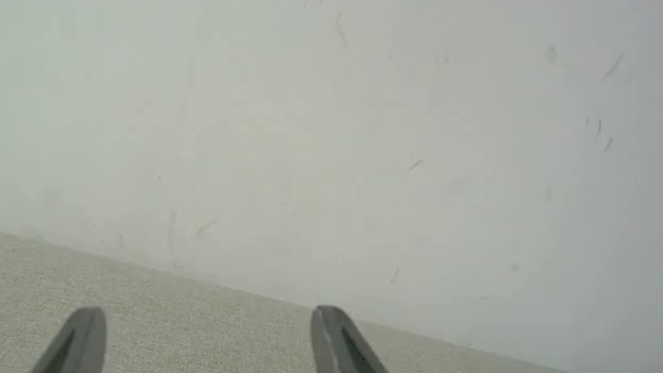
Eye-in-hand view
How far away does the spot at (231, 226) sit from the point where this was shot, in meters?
0.584 meters
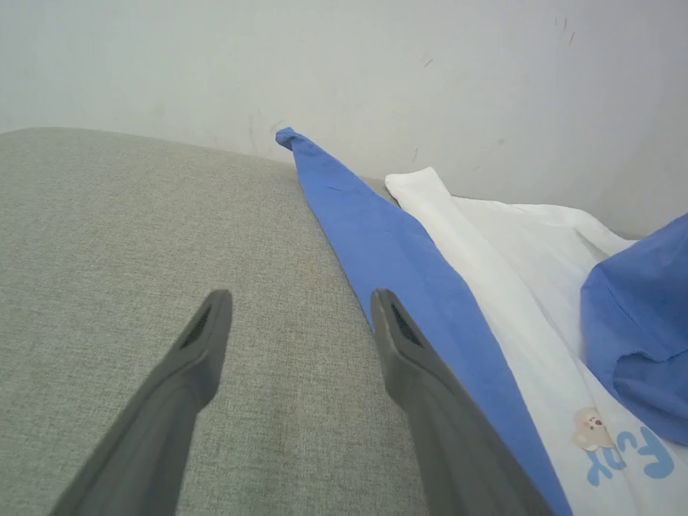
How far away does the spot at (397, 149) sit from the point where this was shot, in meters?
0.573 meters
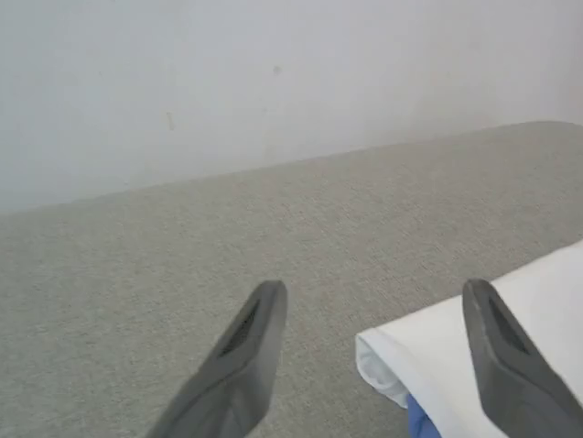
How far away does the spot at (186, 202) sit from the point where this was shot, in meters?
0.392 meters
